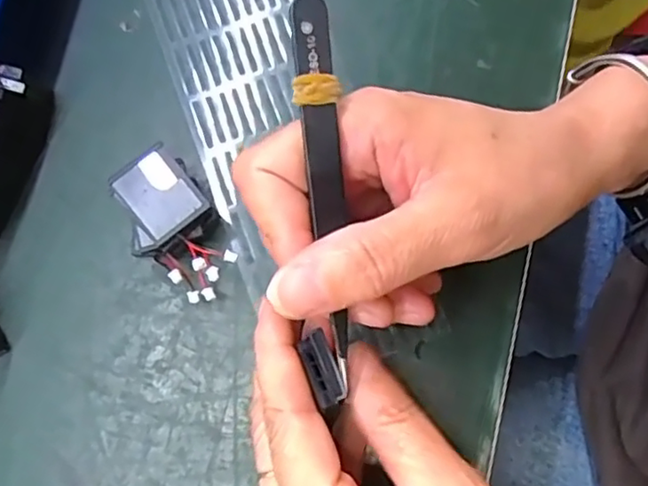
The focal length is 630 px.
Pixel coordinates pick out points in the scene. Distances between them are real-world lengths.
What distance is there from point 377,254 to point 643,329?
0.841 ft

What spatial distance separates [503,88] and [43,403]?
0.230 metres

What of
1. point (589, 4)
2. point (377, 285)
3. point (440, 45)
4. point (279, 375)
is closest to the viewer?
point (377, 285)

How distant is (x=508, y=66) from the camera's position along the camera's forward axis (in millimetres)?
276

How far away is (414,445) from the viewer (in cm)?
20.0

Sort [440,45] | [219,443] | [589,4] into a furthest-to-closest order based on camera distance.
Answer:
[589,4] → [440,45] → [219,443]

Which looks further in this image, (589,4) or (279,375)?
(589,4)

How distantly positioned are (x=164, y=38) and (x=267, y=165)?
0.407ft

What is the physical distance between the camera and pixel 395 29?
0.918 feet

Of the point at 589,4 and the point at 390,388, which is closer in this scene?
the point at 390,388

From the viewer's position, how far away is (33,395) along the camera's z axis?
0.253 m

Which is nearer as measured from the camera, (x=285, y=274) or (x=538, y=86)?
(x=285, y=274)

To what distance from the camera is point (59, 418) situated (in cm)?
25.1

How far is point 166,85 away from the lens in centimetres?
27.7

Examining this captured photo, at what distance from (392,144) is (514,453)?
301 millimetres

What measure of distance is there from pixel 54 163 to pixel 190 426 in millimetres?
124

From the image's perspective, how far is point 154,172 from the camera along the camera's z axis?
241mm

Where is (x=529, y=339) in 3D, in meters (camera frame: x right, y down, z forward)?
(0.143, 0.067, 0.438)

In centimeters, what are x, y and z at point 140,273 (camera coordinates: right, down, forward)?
(-7.5, 1.3, 26.3)

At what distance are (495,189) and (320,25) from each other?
0.234 ft

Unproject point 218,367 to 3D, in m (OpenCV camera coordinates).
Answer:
(-0.042, 0.050, 0.255)

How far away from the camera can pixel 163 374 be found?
254 mm

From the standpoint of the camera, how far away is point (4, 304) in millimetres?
262
